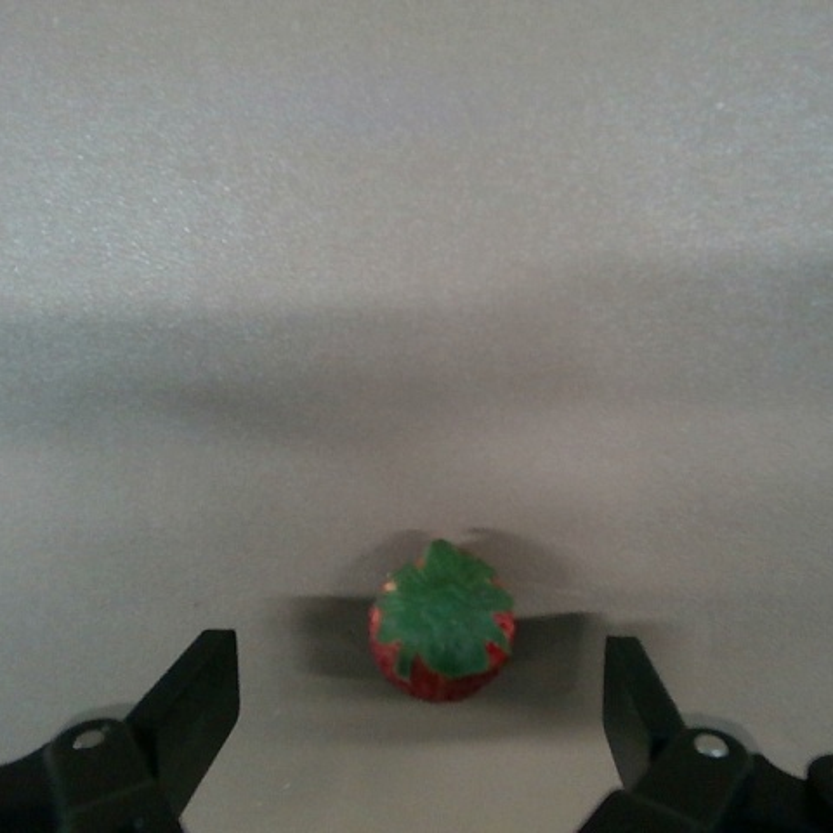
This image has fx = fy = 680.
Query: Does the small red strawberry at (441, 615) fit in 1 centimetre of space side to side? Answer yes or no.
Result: no
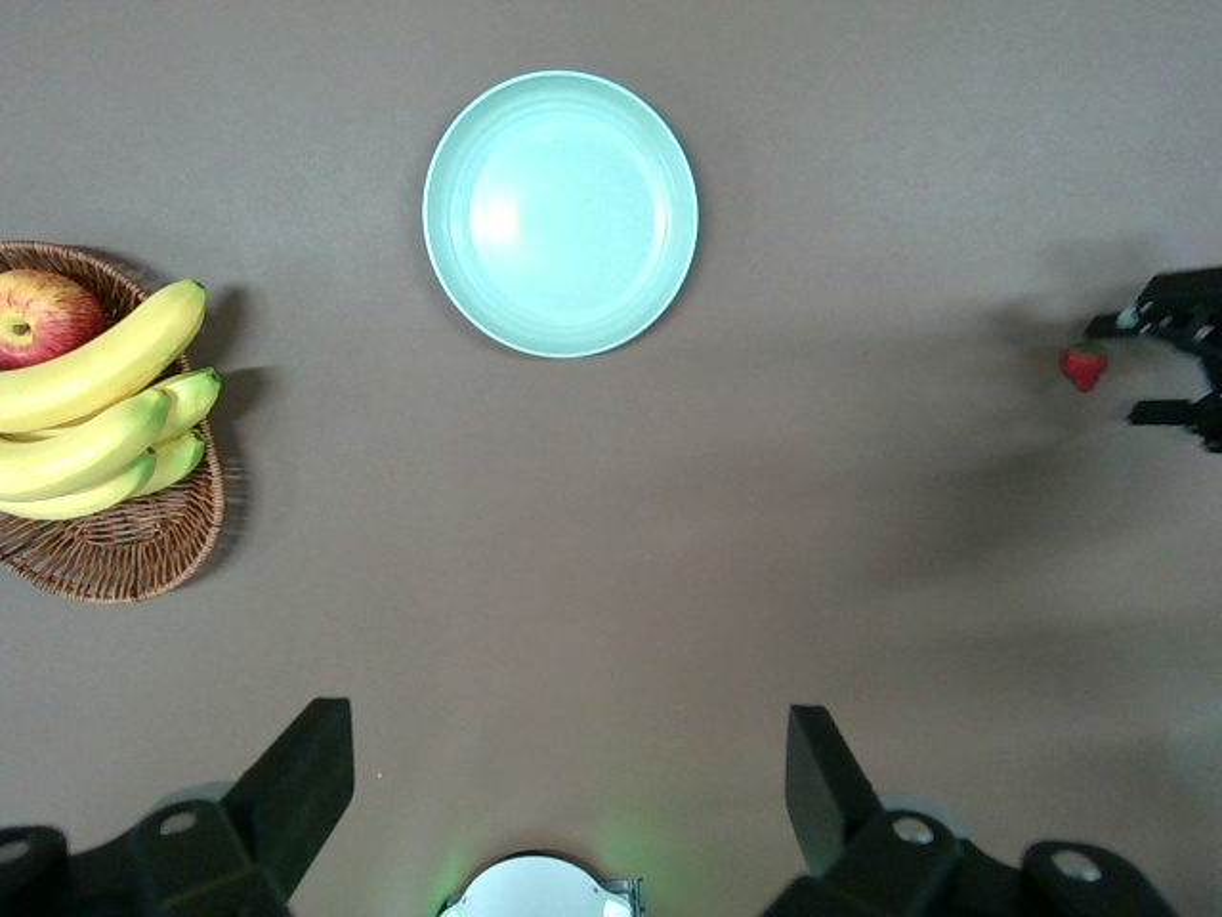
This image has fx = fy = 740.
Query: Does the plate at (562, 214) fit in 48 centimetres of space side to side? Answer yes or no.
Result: yes
